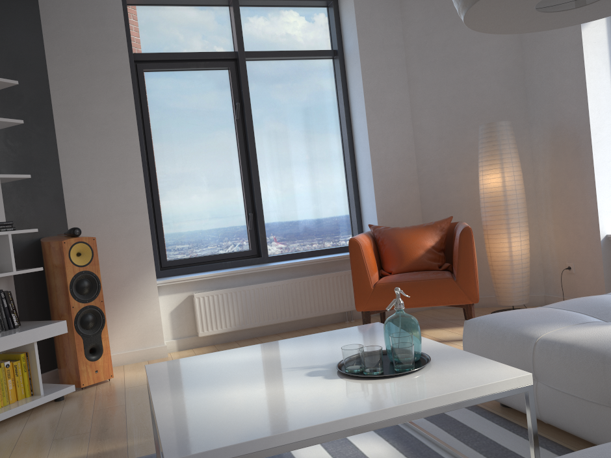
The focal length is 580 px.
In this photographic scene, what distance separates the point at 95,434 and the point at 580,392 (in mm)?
2296

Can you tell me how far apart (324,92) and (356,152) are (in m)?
0.66

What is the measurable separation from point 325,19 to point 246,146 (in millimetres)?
1467

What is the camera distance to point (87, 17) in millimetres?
4414

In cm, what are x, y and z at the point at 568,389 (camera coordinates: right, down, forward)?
(97, 59, 211)

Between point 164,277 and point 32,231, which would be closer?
point 32,231

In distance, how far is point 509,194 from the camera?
4.43 m

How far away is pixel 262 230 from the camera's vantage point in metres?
5.17

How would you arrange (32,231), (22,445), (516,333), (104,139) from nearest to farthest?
(516,333) → (22,445) → (32,231) → (104,139)

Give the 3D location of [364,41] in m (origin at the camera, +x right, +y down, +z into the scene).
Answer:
(0.52, -1.66, 5.12)

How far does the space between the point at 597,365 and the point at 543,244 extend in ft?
9.86

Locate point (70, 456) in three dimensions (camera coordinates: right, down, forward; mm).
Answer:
(-1098, 1064, 2699)

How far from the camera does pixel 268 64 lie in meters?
5.33

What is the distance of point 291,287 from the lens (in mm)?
4934

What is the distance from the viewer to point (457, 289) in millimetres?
3958

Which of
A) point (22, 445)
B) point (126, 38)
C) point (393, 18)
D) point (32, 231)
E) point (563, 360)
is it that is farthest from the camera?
point (393, 18)

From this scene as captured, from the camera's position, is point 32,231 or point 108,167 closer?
point 32,231

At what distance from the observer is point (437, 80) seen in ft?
16.8

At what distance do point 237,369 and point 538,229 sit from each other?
3499 mm

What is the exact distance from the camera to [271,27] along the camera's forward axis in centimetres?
534

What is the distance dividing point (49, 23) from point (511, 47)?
366 cm

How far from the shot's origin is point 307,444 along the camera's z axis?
4.95ft

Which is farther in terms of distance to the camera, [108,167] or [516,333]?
[108,167]
